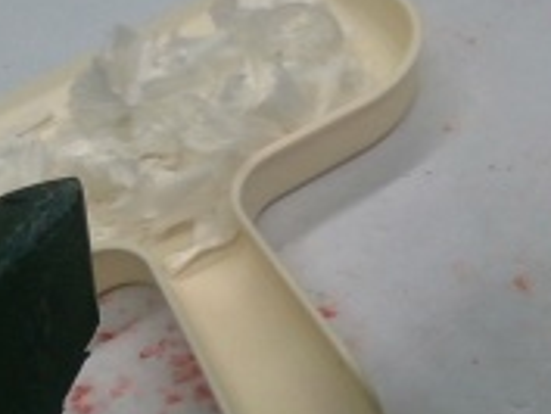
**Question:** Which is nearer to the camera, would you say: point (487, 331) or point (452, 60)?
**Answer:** Point (487, 331) is nearer the lens.

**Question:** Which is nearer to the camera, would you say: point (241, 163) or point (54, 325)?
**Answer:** Point (54, 325) is nearer the lens.

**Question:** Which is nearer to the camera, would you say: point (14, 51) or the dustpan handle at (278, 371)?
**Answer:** The dustpan handle at (278, 371) is nearer the lens.

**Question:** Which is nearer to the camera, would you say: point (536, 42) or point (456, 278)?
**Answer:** Point (456, 278) is nearer the lens.

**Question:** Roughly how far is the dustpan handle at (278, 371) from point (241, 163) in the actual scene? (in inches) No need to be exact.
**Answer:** About 2 inches apart.

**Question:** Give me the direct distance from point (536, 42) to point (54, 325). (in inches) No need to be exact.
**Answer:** Around 7 inches, point to point.

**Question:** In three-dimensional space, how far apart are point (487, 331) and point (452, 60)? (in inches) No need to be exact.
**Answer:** Straight line: 4 inches.

